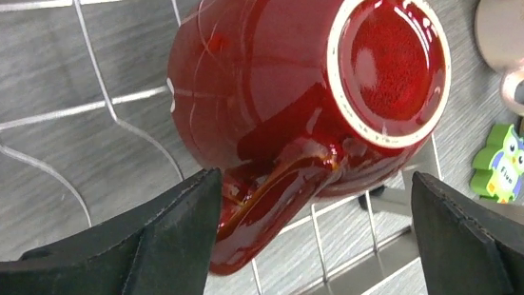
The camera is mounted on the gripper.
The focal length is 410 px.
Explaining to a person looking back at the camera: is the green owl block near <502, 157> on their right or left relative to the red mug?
Left.

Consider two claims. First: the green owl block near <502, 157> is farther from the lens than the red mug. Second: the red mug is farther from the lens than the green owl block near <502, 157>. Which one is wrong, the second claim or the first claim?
The second claim.

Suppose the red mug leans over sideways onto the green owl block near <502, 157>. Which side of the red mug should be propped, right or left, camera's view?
Right.

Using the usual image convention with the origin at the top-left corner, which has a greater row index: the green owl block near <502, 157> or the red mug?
The green owl block.

